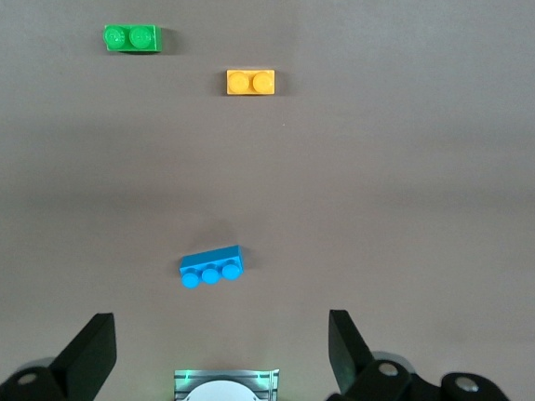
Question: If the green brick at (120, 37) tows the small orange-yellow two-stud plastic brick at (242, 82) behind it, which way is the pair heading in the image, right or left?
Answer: Left

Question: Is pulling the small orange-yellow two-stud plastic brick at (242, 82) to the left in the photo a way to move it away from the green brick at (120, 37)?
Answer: No

